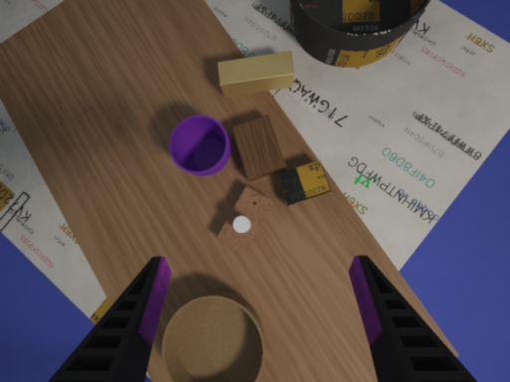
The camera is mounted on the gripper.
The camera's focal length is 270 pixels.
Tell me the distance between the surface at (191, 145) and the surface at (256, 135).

roughly 8.8cm

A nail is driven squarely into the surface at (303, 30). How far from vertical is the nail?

roughly 88 deg

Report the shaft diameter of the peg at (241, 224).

roughly 1.9cm

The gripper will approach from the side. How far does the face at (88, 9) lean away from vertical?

roughly 90 deg

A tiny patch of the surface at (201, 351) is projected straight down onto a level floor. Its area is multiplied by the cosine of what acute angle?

roughly 0 deg

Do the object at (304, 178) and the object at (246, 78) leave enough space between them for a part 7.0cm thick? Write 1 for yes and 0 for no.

1

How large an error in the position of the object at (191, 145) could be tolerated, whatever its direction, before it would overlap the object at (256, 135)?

roughly 0.8cm

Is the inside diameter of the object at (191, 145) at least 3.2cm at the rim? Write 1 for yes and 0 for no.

1

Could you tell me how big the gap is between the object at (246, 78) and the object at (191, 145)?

roughly 4.8cm

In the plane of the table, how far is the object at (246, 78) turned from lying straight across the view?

roughly 7 deg

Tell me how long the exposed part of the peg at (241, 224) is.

roughly 1.5cm

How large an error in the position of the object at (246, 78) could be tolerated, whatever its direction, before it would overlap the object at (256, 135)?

roughly 4.2cm

